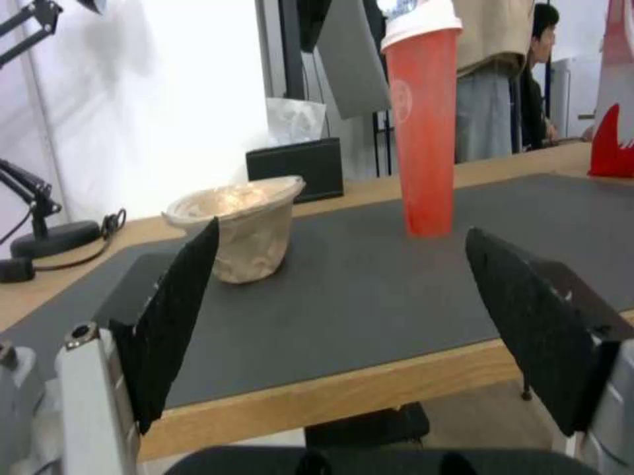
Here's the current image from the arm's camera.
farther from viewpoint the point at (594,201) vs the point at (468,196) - The point at (468,196).
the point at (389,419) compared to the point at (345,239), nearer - The point at (345,239).
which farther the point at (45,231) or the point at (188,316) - The point at (45,231).
